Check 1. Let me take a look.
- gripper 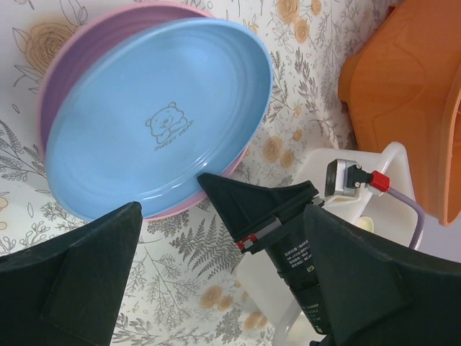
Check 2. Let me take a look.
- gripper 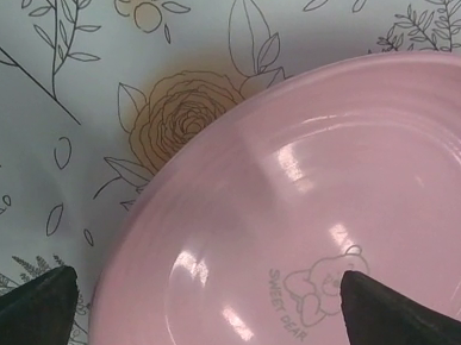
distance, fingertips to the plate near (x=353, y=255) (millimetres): 75
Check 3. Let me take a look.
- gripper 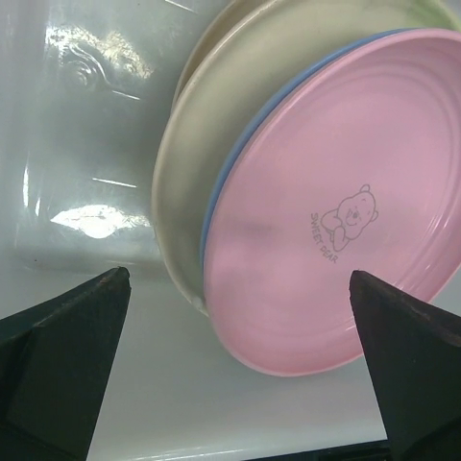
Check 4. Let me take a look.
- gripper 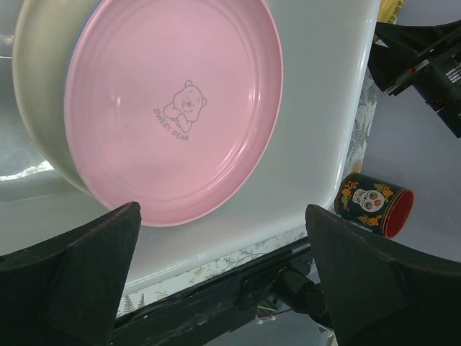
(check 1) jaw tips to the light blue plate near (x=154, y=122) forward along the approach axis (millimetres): 101
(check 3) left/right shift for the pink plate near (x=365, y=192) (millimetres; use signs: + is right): 71
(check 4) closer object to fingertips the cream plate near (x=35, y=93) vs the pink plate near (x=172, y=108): pink plate
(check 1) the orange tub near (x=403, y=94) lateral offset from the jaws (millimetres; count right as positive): 239
